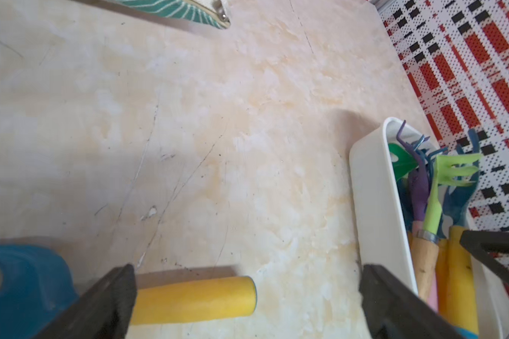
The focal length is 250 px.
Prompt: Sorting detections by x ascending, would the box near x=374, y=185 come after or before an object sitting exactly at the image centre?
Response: after

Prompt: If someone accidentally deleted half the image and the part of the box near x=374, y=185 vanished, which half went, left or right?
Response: right

